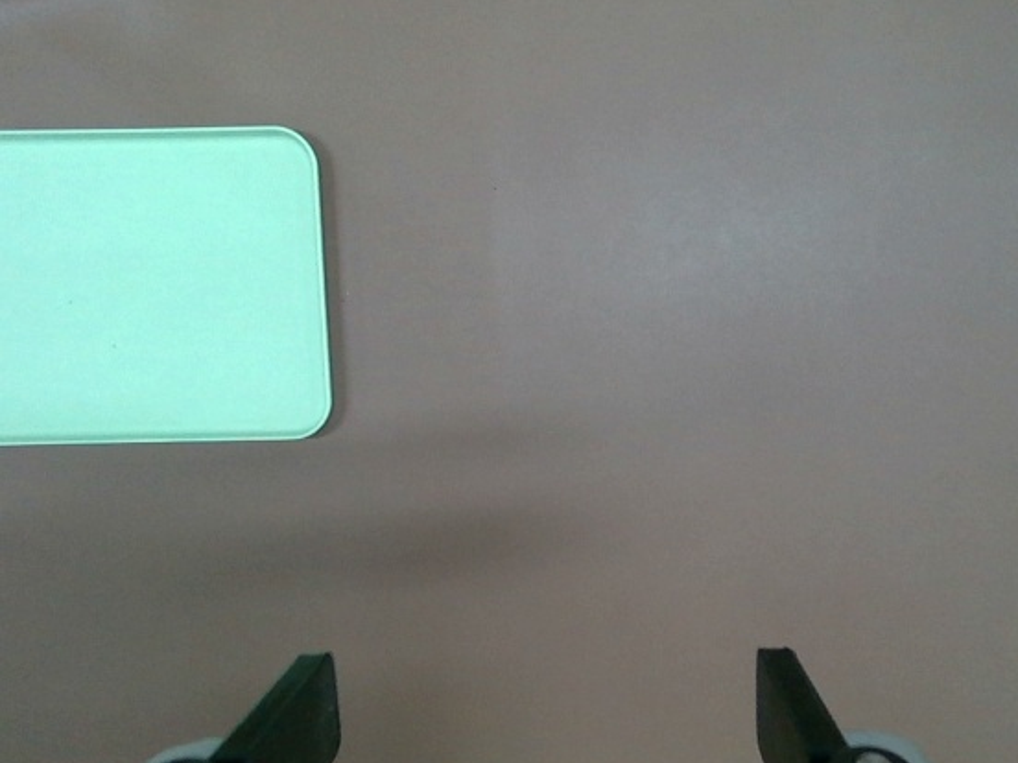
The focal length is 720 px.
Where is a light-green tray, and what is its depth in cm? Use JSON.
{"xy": [166, 310], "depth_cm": 61.5}
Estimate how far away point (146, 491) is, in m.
0.638
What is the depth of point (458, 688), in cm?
66.1
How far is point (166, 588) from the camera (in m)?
0.649
